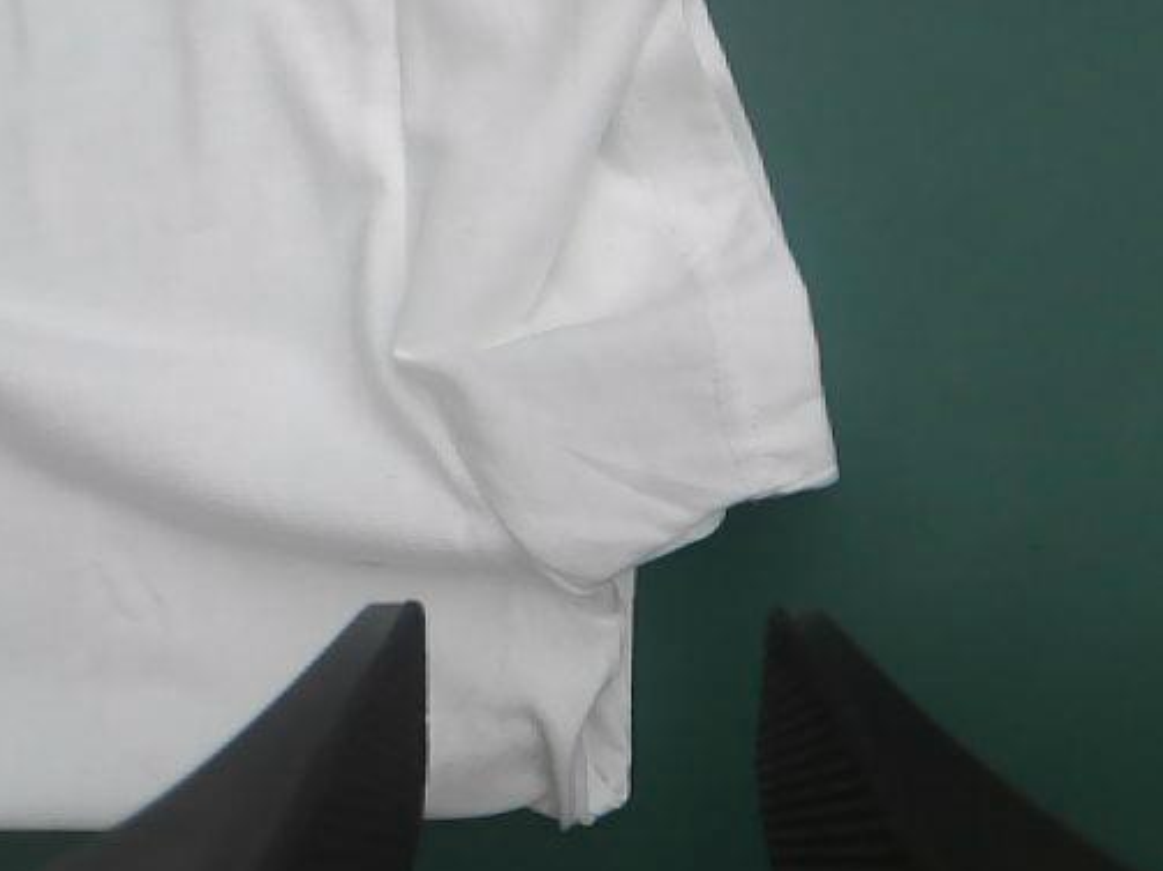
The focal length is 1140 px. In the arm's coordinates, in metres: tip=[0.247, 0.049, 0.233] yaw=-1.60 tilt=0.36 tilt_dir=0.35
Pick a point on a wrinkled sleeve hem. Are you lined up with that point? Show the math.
Wrinkled sleeve hem: pixel (641, 430)
Going straight down, the gripper lands at: (662, 524)
Offset right in the image ≈ -0.005 m
Offset up in the image ≈ 0.020 m
Image right, in the arm's axes = (cos(yaw), sin(yaw)) = (cos(-1.60), sin(-1.60)) = (-0.029, -1.000)
Image up, in the arm's axes = (-sin(yaw), cos(yaw)) = (1.000, -0.029)
Move = offset right × image right + offset up × image up = -0.005 × (-0.029, -1.000) + 0.020 × (1.000, -0.029) = (0.020, 0.004) m
New position = tip + move = (0.247, 0.049) + (0.020, 0.004) = (0.267, 0.053) m
Length of the move = √(0.020² + 0.004²) = 0.02040 m
Lined up (within 0.02 m)? 0.02040 ≥ 0.02, so no
